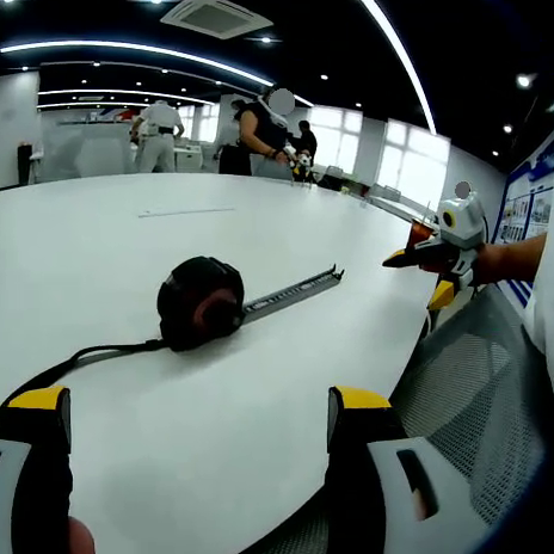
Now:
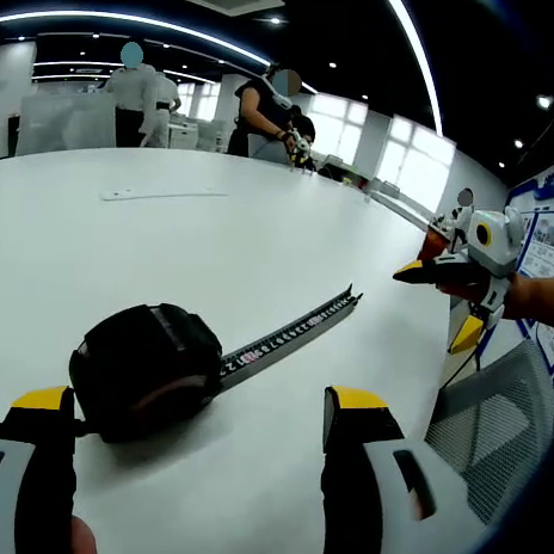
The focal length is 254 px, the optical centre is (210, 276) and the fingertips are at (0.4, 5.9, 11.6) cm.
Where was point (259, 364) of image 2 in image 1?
[268, 309]
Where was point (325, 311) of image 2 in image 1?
[314, 281]
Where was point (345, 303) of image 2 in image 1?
[331, 277]
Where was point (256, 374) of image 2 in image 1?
[266, 316]
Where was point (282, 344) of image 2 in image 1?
[282, 299]
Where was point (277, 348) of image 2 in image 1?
[279, 301]
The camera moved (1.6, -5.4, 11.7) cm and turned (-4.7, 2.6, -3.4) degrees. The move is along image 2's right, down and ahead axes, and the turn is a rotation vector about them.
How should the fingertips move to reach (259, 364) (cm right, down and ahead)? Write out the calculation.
Same point in image 1: (268, 309)
Lens distortion: small
With the camera's turn undone = (268, 309) rotated by (4.7, -2.6, 3.4) degrees = (254, 291)
Shift in y = 291 - 364 = -73 px
Pixels from centre = 291 - 276 = 15 px
Depth = (focal length · move down - pixels from centre · move ahead) / shift = (254 · (-5.4) - 15 · 11.7) / (-73) = (-1371.6 - 175.5) / (-73) = -1547.1 / (-73) = 21.2 cm
Right of the camera ≈ 4.4 cm
Down from the camera ≈ 7.8 cm
From the fingertips = (right, down, depth) - fingertips = (4.4, 7.8, 21.2) - (0.4, 5.9, 11.6) = (4.0, 1.9, 9.6) cm
Between the fingers? no
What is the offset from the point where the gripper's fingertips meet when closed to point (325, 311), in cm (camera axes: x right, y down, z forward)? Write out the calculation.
Same point in image 1: (314, 281)
Lens distortion: small
With the camera's turn undone = (314, 281) rotated by (4.7, -2.6, 3.4) degrees = (301, 266)
Shift in y = 266 - 311 = -45 px
Pixels from centre = 266 - 276 = -10 px
Depth = (focal length · move down - pixels from centre · move ahead) / shift = (254 · (-5.4) - (-10) · 11.7) / (-45) = (-1371.6 - (-117)) / (-45) = -1254.6 / (-45) = 27.9 cm
Right of the camera ≈ 13.7 cm
Down from the camera ≈ 4.1 cm
From the fingertips = (right, down, depth) - fingertips = (13.7, 4.1, 27.9) - (0.4, 5.9, 11.6) = (13.3, -1.8, 16.3) cm
Between the fingers? no
